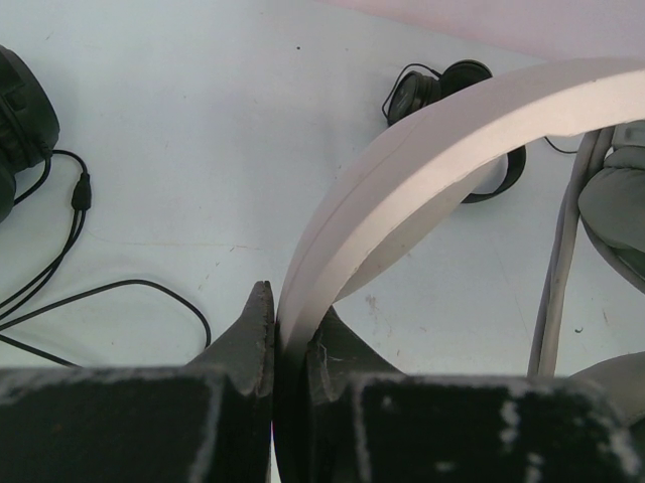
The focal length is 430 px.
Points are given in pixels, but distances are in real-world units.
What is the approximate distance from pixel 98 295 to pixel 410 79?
0.390 m

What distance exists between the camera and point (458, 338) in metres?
0.422

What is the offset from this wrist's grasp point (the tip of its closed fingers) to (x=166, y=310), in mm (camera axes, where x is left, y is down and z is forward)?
(117, 38, 197)

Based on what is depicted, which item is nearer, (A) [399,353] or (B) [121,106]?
(A) [399,353]

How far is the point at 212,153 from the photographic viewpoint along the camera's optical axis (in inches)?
16.90

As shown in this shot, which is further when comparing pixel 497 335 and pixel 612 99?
pixel 497 335

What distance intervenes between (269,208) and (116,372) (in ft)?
1.283

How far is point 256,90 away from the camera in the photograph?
0.487 meters

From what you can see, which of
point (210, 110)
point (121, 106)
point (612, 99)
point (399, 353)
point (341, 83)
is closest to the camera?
point (612, 99)

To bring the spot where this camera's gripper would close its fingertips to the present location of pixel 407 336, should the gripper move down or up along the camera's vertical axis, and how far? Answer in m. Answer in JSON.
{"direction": "down", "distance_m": 0.070}

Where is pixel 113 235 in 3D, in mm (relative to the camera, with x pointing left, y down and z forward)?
(179, -5, 360)

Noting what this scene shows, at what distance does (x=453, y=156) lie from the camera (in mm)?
85

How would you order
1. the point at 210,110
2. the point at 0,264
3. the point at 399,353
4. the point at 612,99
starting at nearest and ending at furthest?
the point at 612,99 → the point at 0,264 → the point at 399,353 → the point at 210,110

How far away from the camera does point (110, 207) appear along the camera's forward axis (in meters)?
0.370

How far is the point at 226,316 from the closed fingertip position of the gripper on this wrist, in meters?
0.227

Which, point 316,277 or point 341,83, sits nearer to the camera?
point 316,277

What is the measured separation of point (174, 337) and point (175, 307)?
2.5 centimetres

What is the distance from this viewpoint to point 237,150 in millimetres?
441

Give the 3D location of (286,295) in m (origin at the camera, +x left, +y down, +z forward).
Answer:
(0.009, 0.013, 0.102)

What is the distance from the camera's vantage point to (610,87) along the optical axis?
85mm

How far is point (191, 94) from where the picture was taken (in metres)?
0.456

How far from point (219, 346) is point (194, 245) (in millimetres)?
304

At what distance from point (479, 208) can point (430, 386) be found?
50.8 cm

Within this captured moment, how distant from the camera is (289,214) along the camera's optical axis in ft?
1.395

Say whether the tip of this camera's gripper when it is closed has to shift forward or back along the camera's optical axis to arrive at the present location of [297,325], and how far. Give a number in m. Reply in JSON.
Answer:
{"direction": "back", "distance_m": 0.055}

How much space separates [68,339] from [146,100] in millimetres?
250

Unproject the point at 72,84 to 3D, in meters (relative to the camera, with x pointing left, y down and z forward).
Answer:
(0.249, -0.157, 0.415)
